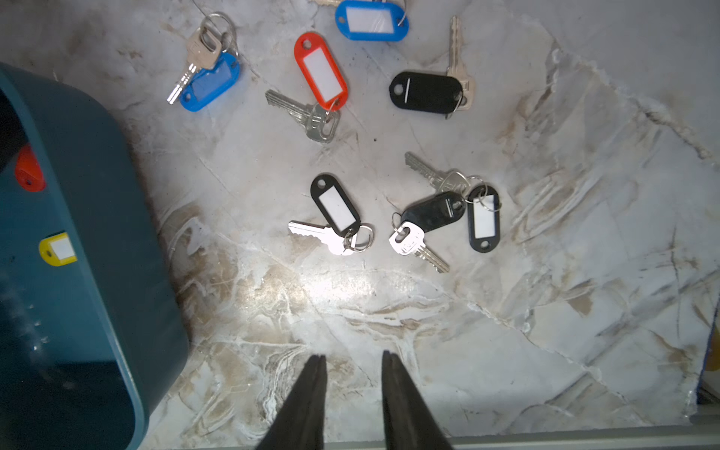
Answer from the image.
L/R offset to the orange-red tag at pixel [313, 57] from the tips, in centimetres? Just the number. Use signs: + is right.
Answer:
-2.9
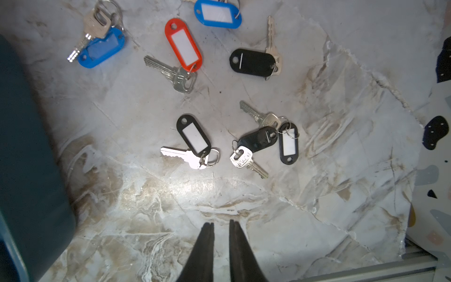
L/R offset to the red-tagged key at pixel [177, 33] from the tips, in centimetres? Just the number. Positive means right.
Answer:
-4.5
